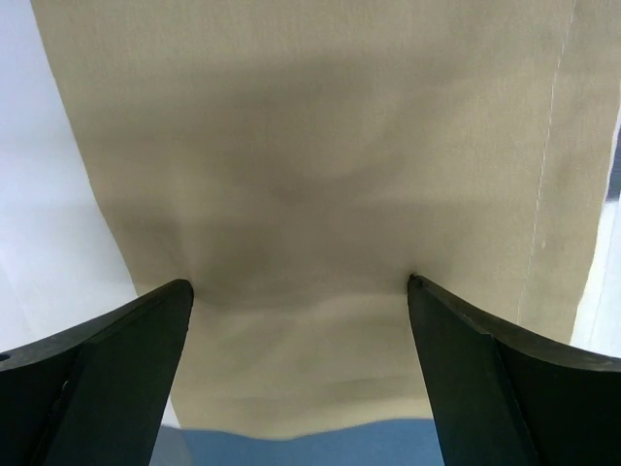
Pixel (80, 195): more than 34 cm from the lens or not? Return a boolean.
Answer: false
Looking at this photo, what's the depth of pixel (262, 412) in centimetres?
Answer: about 18.2 cm
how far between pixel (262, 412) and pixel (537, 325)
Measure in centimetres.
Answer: about 12.9 cm
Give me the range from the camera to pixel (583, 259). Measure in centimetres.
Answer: about 14.6 cm
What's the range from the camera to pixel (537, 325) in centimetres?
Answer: about 15.9 cm
